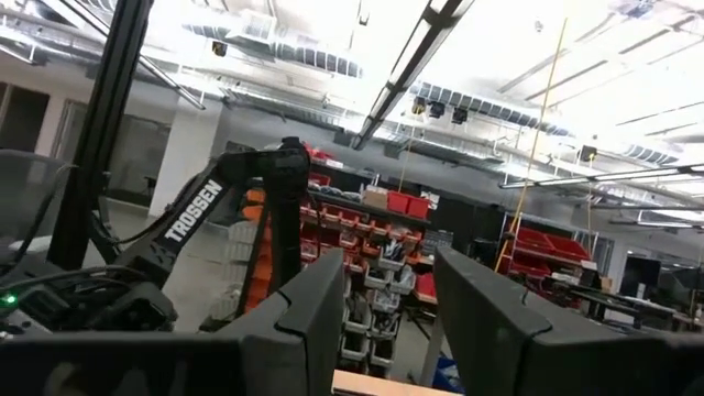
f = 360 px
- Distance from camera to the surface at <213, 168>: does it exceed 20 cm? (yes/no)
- yes
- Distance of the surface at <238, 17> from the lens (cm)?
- ~349.1 cm
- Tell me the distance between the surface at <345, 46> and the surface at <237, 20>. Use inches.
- ~43.4 in
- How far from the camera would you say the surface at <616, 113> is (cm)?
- ~373.2 cm
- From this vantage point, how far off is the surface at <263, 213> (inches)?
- ~102.2 in
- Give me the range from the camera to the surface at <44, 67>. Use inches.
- ~171.2 in
